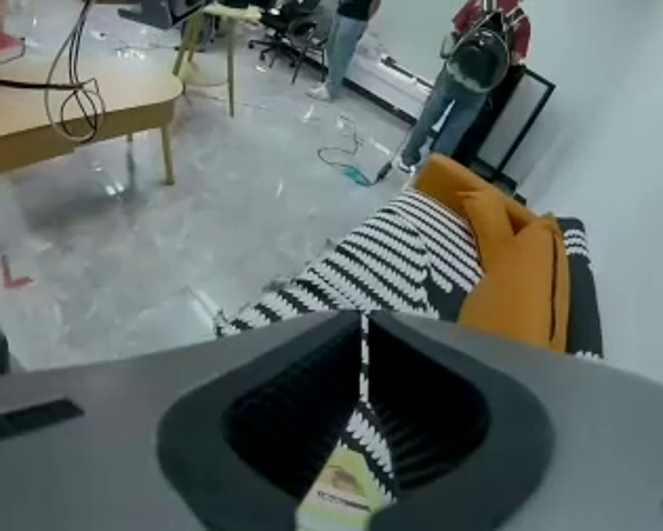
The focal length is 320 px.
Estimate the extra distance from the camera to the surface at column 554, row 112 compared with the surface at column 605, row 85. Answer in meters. 0.45
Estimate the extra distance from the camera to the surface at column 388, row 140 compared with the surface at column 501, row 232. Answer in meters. 1.37
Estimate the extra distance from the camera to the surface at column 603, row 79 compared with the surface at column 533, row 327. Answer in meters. 1.18
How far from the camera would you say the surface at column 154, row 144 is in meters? 1.47
